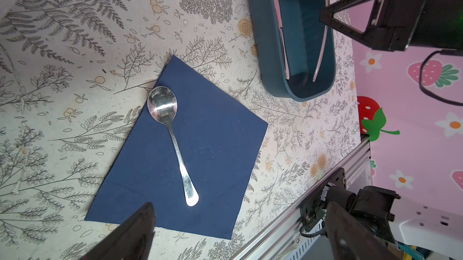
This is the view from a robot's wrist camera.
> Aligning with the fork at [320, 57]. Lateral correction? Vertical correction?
right: 0.166 metres, up: 0.023 metres
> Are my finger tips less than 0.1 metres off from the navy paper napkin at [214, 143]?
no
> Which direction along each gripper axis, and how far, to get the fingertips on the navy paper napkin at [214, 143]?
left: 0.039 metres, down: 0.076 metres, forward: 0.164 metres
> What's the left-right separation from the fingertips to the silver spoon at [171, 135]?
left: 0.092 metres
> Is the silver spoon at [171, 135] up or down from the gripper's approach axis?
down
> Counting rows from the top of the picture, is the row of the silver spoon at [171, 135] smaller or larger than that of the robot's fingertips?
smaller
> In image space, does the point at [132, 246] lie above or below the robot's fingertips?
below
